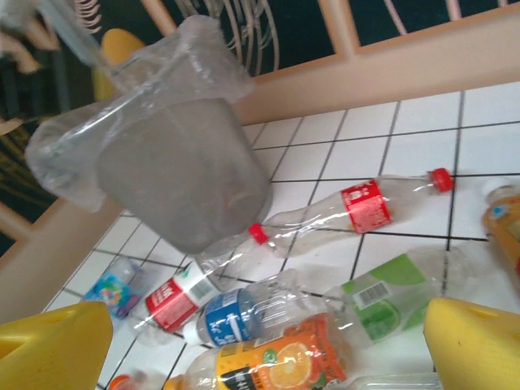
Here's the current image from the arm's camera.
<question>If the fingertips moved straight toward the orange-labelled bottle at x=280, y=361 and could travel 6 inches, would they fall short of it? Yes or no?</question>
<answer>yes</answer>
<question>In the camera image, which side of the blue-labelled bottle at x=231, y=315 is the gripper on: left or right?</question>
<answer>right</answer>
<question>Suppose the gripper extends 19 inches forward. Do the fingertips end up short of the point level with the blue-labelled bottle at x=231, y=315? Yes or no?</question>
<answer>no</answer>
